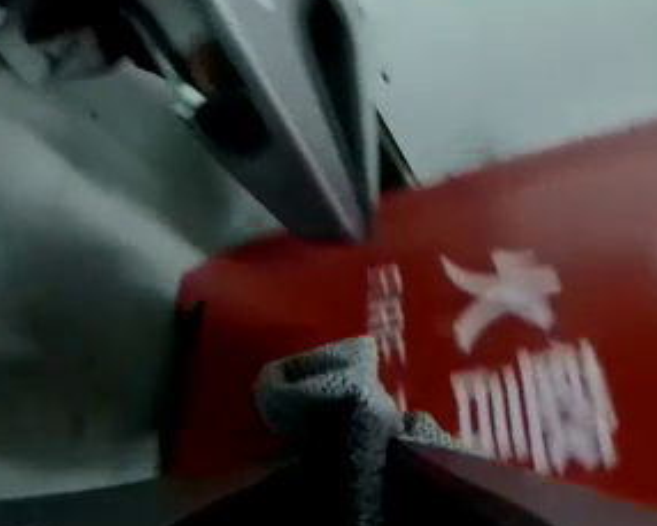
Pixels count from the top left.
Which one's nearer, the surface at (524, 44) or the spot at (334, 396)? The spot at (334, 396) is the nearer one.
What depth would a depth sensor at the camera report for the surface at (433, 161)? 0.428 m or so.
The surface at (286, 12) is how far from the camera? Its depth is about 0.079 m.
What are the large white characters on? The red surface
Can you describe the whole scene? The view is blurry and tilted, with a large red surface carrying white characters on the right. A grey, metallic-looking part reaches down from the top, and a pale, knitted-looking item sits at the bottom centre. Pale, smooth areas fill much of the left side and the upper right.
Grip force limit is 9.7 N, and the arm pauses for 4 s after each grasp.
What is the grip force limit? 9.7 N
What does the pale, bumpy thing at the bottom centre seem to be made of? Knitted or woven fabric
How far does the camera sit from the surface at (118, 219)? I'd say 0.251 m.
